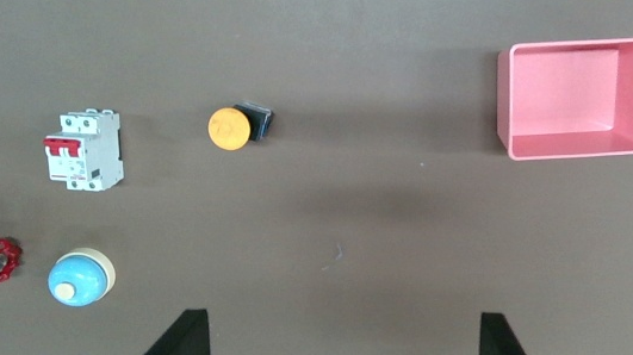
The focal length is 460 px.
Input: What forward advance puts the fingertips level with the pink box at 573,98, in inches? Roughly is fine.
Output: 13 in
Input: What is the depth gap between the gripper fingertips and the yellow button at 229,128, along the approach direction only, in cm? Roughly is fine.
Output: 26 cm
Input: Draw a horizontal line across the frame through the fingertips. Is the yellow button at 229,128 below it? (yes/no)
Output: No
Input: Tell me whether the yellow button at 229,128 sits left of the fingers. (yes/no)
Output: Yes
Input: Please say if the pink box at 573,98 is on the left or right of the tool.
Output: Right
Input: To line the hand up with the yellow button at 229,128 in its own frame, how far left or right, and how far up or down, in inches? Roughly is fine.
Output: 5 in to the left; 2 in up
